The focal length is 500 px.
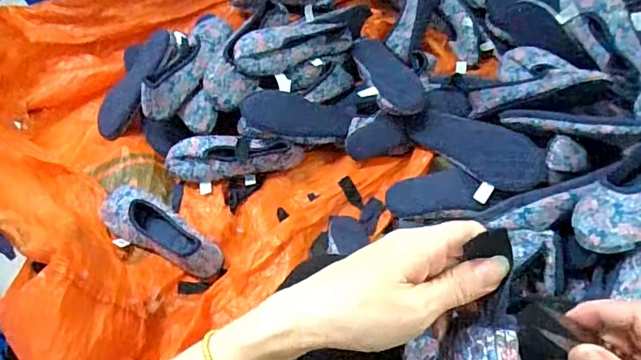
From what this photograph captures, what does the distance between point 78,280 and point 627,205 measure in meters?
0.78

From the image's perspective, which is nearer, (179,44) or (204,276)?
(204,276)

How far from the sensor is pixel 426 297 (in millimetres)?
261

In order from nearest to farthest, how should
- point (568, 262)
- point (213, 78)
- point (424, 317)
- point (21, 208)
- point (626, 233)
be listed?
point (424, 317) → point (626, 233) → point (568, 262) → point (21, 208) → point (213, 78)

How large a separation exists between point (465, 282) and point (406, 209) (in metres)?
0.61

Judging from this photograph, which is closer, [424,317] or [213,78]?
[424,317]

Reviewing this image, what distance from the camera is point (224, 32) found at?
103.0 cm

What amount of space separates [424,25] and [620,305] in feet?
3.15

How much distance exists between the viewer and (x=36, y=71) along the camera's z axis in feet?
3.67

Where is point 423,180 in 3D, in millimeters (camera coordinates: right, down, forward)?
(183, 1, 884)

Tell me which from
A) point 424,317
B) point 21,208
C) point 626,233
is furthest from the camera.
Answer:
point 21,208

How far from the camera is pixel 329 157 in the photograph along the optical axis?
1007mm

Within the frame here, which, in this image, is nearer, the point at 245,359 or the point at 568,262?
the point at 245,359

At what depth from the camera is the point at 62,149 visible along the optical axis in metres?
1.03

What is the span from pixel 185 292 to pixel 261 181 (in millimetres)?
255

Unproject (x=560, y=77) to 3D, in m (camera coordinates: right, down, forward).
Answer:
(0.406, -0.174, 0.841)

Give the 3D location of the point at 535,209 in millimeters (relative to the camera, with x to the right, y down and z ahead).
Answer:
(326, 45, 753)

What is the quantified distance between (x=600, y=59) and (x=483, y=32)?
11.25 inches

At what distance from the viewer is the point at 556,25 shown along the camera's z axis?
963 mm

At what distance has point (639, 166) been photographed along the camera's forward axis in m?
0.73

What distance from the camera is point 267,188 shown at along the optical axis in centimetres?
97.1

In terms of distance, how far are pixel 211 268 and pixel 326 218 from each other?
22.8cm

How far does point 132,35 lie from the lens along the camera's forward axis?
1.22 meters
